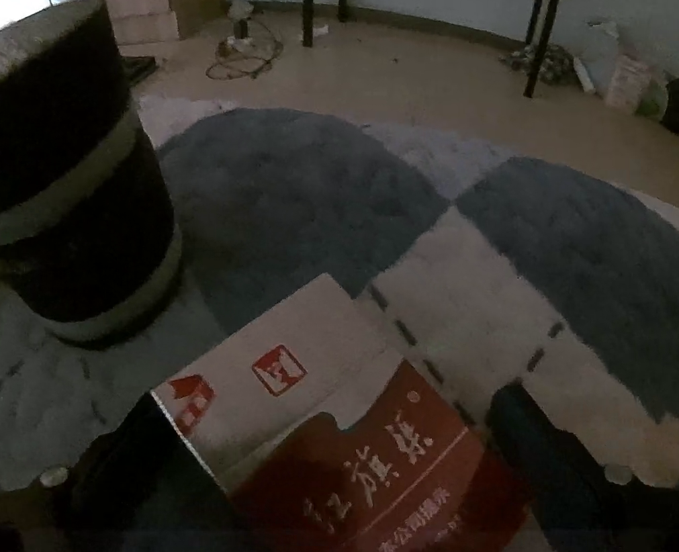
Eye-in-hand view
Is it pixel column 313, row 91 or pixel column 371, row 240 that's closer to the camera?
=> pixel column 371, row 240
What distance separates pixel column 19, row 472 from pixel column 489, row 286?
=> 17.7 centimeters
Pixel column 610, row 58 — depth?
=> 128.1 centimeters
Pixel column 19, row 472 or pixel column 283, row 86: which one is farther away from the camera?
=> pixel column 283, row 86
